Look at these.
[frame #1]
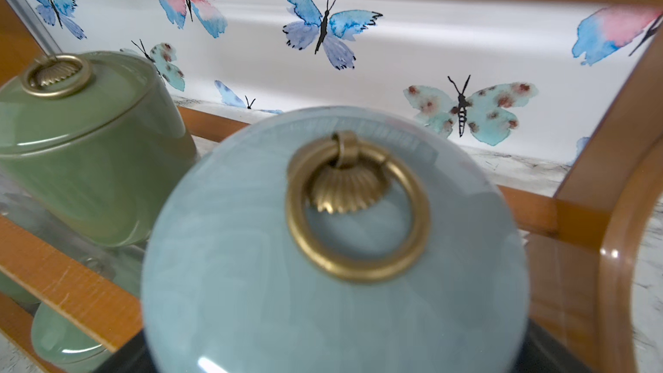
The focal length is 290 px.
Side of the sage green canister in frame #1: left.
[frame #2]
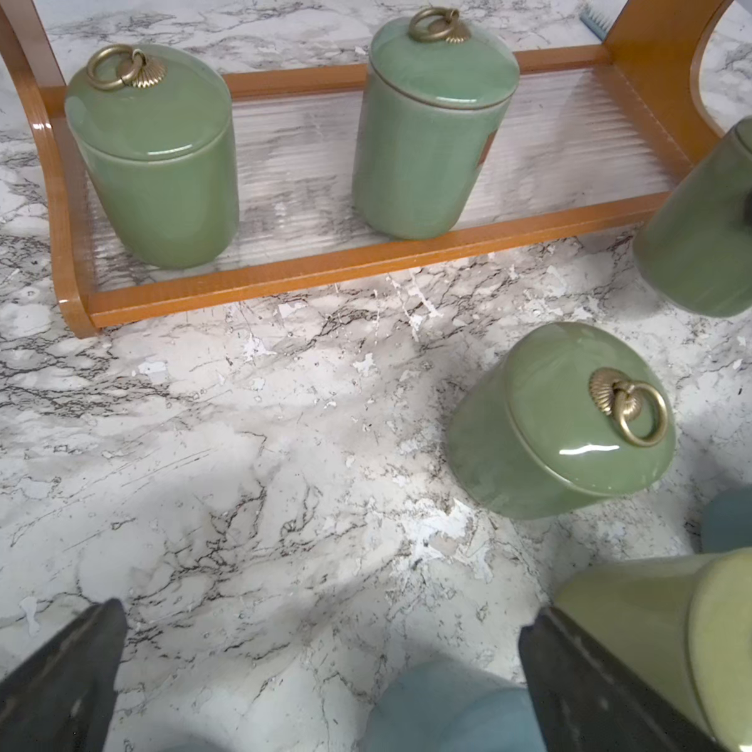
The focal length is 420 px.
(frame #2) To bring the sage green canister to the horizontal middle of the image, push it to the left.
